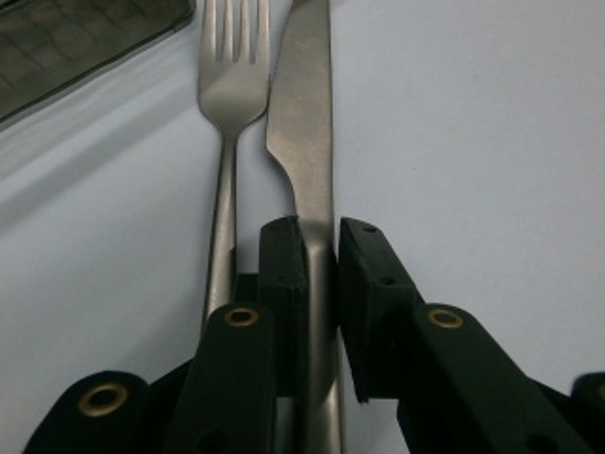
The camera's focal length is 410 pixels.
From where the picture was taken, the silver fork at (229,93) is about 0.135 meters away.
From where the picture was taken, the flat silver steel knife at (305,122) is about 0.118 meters away.
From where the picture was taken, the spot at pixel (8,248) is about 0.107 meters away.
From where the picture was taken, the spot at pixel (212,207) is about 0.119 meters away.
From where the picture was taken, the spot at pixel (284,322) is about 0.076 meters away.
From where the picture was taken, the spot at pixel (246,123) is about 0.131 meters away.
